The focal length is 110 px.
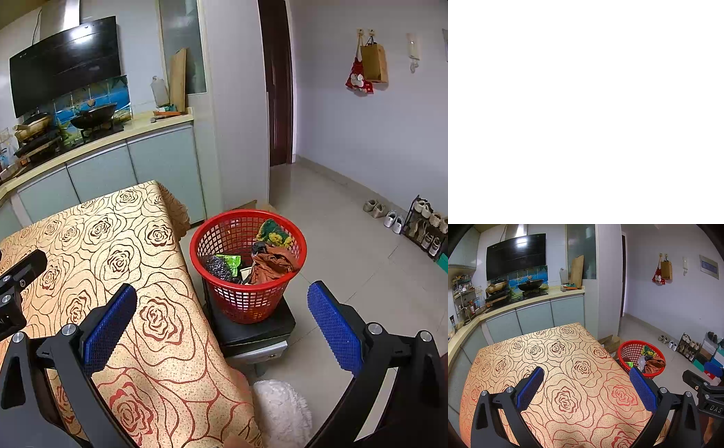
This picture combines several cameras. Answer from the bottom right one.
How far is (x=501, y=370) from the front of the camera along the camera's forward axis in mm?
297

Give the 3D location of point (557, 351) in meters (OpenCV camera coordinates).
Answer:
(-0.107, 0.050, 0.395)

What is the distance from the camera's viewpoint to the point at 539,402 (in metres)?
0.220

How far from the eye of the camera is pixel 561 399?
0.235 meters

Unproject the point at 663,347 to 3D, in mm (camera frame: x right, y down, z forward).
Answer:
(1283, 143, 1402)

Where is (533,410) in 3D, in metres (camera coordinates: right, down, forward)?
(-0.132, 0.182, 0.197)

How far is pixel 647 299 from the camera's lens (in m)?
1.751

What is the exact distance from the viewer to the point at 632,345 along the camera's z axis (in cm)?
45.6

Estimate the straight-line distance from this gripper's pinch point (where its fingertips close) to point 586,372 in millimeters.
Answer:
194

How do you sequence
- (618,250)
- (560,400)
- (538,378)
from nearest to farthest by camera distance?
(538,378) → (560,400) → (618,250)

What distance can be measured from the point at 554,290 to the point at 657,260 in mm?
1847

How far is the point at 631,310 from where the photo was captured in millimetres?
2244

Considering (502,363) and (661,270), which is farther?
(661,270)

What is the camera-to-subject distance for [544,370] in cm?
31.7

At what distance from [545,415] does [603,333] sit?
106.4 cm

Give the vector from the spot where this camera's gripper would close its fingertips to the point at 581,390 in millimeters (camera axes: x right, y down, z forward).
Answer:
(-11, 102, 130)

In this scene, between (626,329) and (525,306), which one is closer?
(525,306)

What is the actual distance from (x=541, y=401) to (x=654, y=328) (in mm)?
2210

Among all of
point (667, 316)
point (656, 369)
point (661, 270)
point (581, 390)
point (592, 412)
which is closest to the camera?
point (592, 412)

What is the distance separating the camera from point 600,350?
1.293 feet

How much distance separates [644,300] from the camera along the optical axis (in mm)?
1827

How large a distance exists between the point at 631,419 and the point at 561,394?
0.188m

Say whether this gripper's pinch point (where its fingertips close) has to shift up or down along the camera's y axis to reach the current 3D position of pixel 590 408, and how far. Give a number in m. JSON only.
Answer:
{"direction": "down", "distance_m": 0.132}

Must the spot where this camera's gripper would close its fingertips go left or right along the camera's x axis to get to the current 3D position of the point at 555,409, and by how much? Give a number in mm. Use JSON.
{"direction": "left", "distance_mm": 72}

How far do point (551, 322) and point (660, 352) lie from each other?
1.019m

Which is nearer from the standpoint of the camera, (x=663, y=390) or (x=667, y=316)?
(x=663, y=390)

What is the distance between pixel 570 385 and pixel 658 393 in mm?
250
